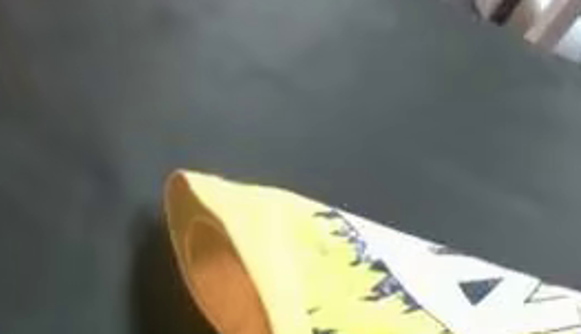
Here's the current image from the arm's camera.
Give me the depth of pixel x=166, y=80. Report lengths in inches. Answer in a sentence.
In camera coordinates, pixel x=166, y=80 has a depth of 13.3 in.
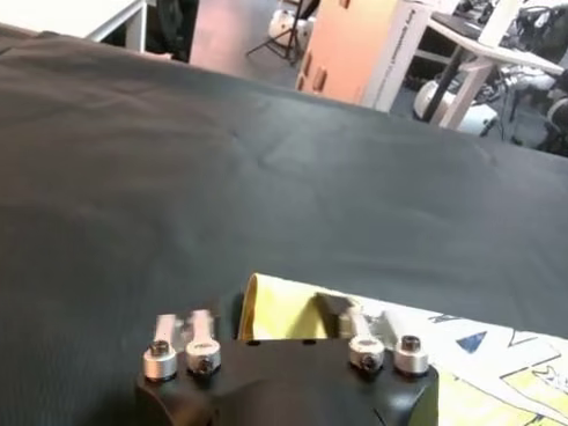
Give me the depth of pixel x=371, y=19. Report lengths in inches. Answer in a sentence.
In camera coordinates, pixel x=371, y=19 has a depth of 45.7 in.
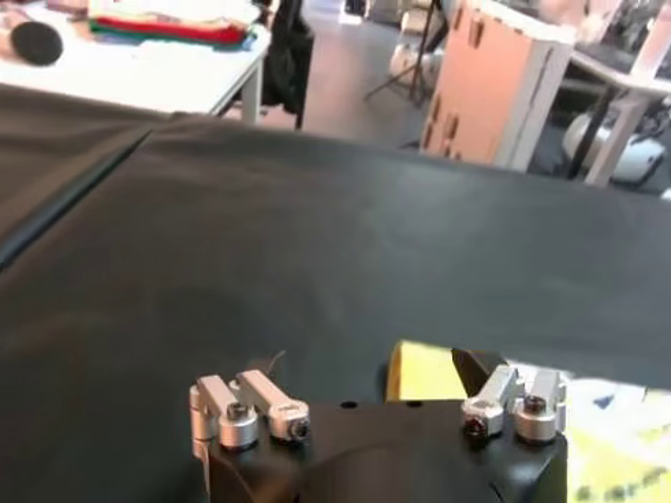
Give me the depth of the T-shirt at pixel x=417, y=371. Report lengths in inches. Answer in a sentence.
In camera coordinates, the T-shirt at pixel x=417, y=371 has a depth of 11.0 in.
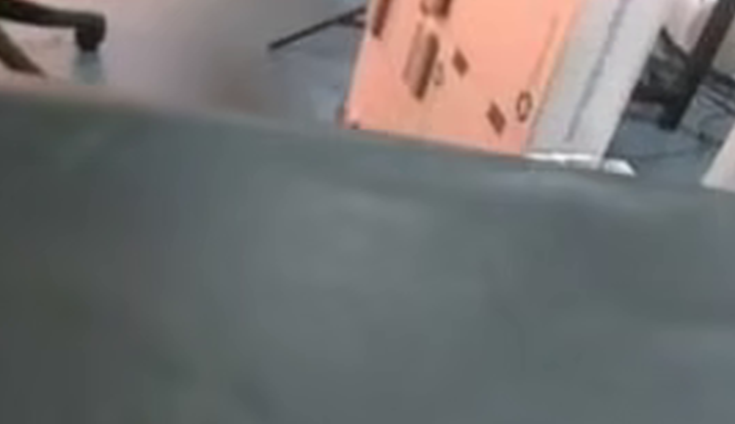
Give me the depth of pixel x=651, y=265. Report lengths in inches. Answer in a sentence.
In camera coordinates, pixel x=651, y=265 has a depth of 14.4 in.
